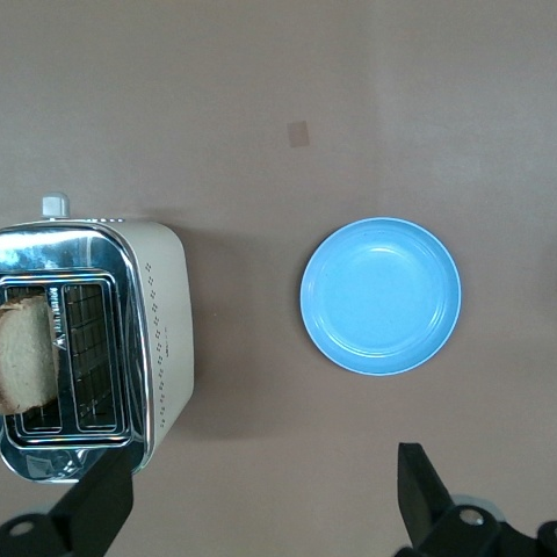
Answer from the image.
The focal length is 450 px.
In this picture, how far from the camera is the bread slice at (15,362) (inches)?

~15.1 inches

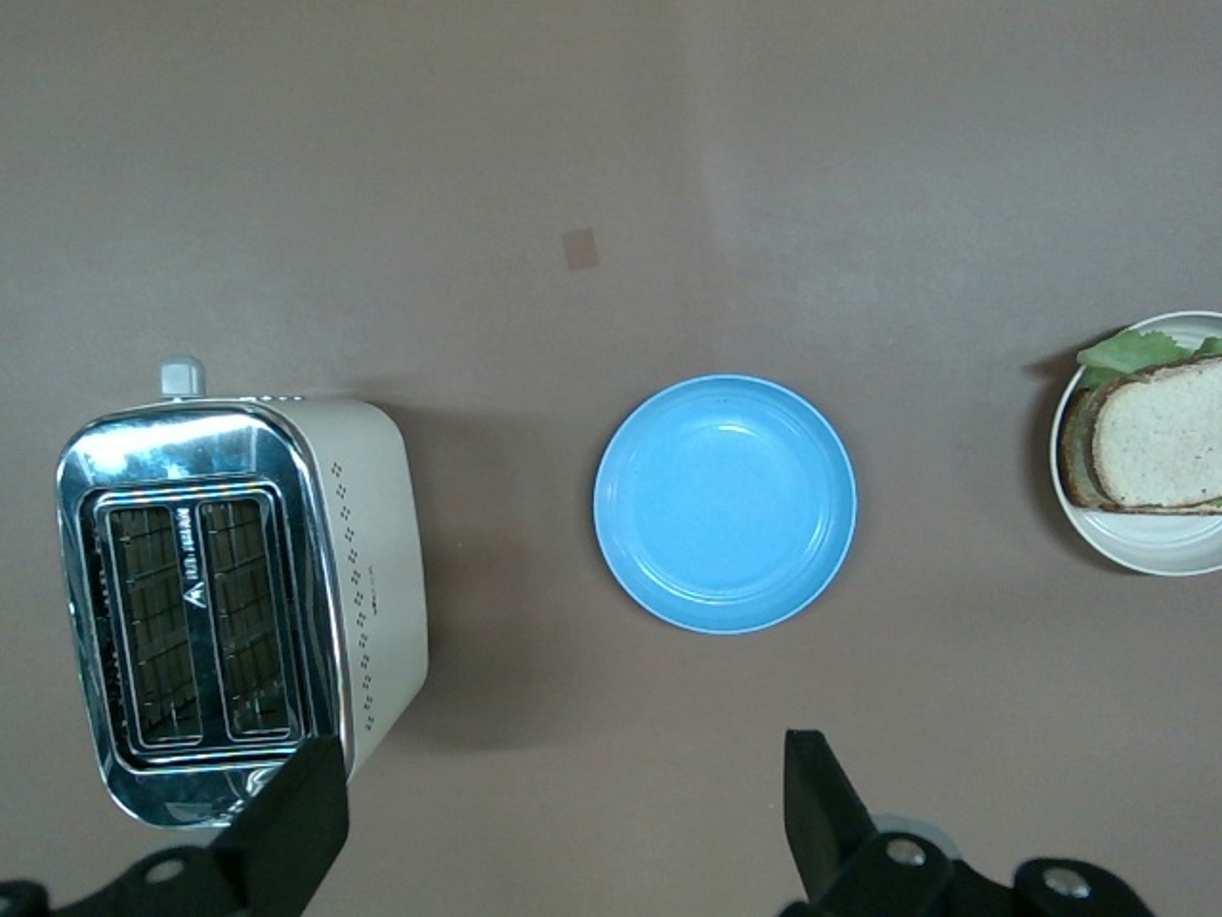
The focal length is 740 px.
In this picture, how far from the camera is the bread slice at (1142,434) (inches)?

~20.8 inches

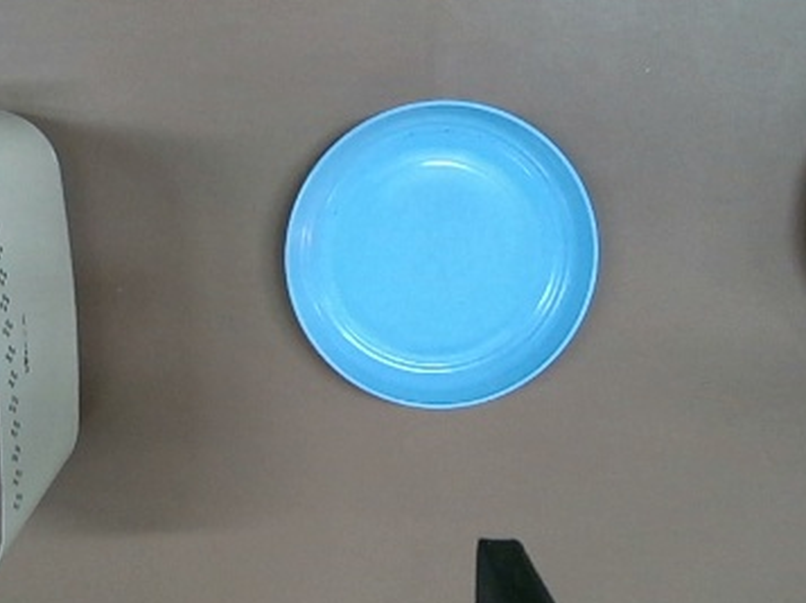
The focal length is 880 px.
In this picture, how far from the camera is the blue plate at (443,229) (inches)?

~22.5 inches

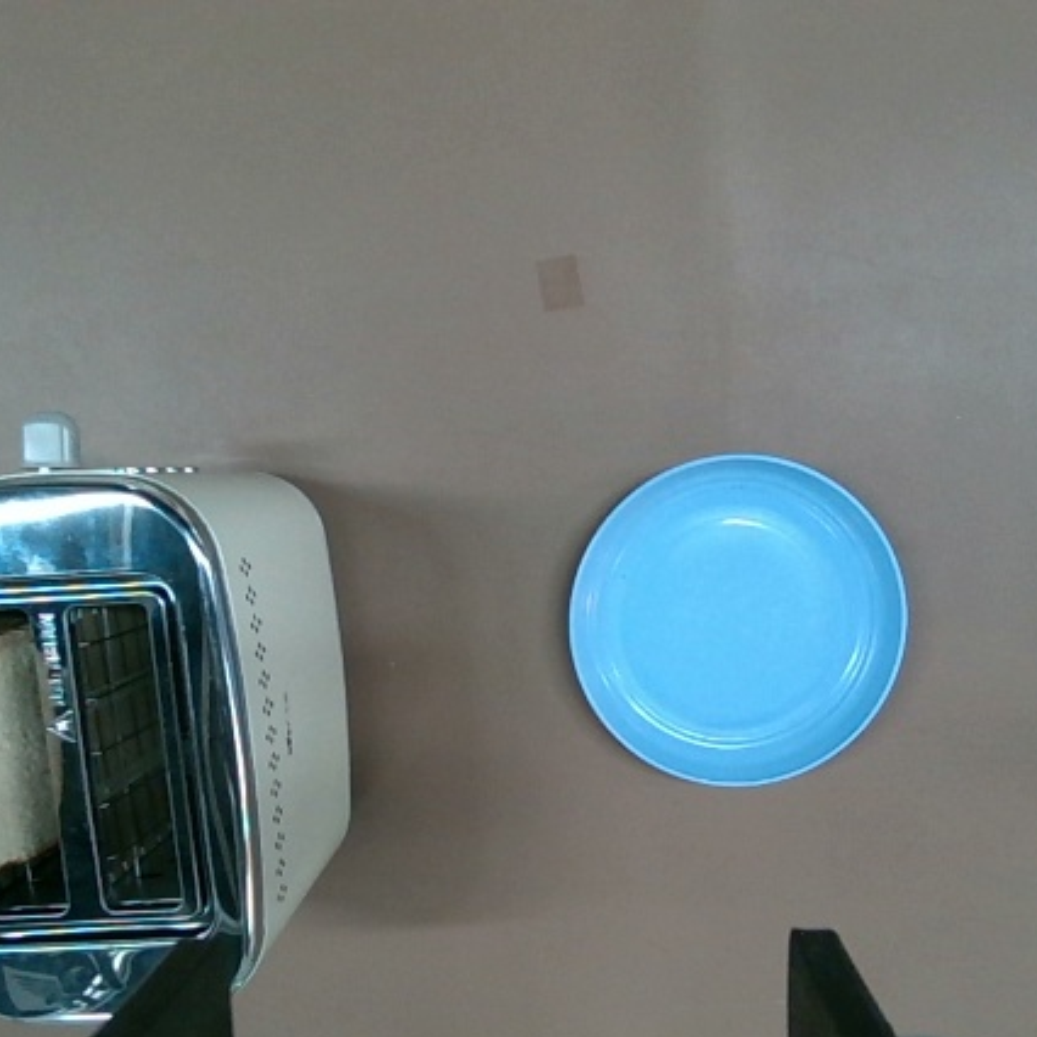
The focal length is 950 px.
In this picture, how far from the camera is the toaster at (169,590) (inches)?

~15.7 inches

